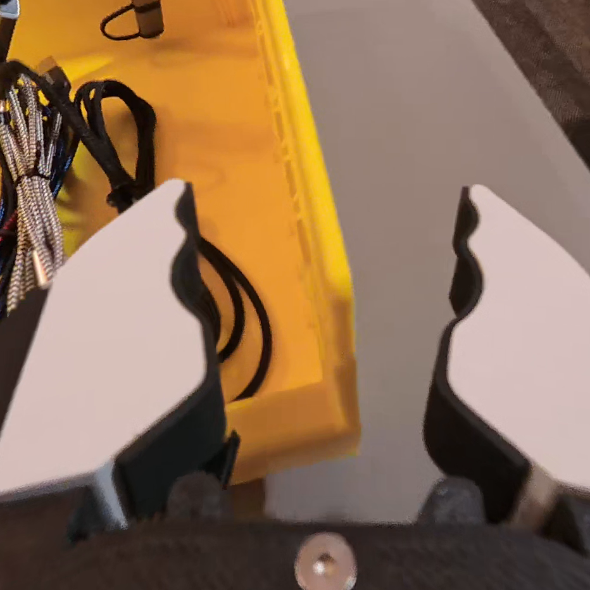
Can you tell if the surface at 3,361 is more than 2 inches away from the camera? Yes
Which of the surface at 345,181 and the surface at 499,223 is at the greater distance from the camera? The surface at 345,181
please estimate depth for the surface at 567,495 Roughly 2.5 inches
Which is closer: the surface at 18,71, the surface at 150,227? The surface at 150,227
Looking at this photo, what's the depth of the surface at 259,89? Roughly 11.1 inches
